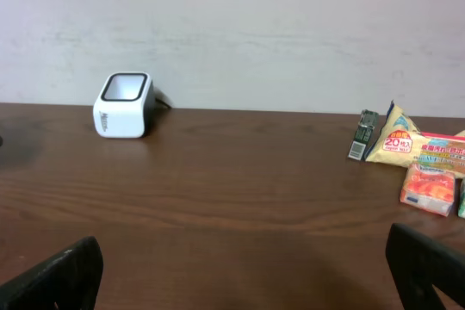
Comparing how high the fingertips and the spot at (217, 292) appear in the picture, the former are higher.
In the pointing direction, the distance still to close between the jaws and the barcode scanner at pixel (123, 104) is 38.1 centimetres.
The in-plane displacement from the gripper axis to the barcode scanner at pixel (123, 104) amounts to 19.1 centimetres left and 4.6 centimetres down.
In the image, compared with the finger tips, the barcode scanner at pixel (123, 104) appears higher.
